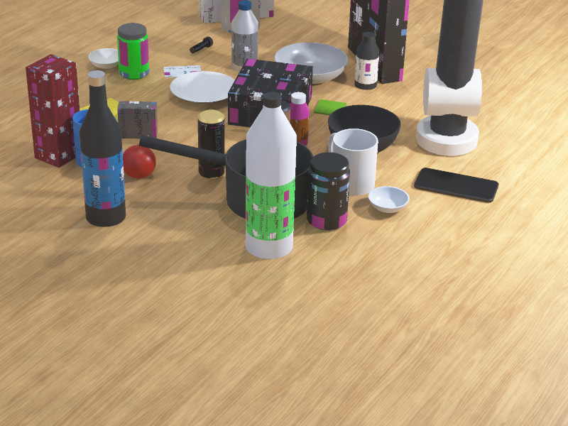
The camera is separated from the mug at pixel (357, 157) by 2.38 metres.
Looking at the phone at pixel (456, 184) and pixel (118, 296), what sits nearer the lens is pixel (118, 296).
Straight-line distance, the phone at pixel (456, 184) to the bottle at pixel (299, 116): 0.35 metres.
Measured from the camera, pixel (312, 129) is 2.65 metres away.
Of the bottle at pixel (299, 116) and pixel (428, 58), the camera is closer to the bottle at pixel (299, 116).
The photo places pixel (196, 47) at a depth of 2.94 metres.
The distance from the camera to the jar at pixel (133, 51) is 2.78 metres.
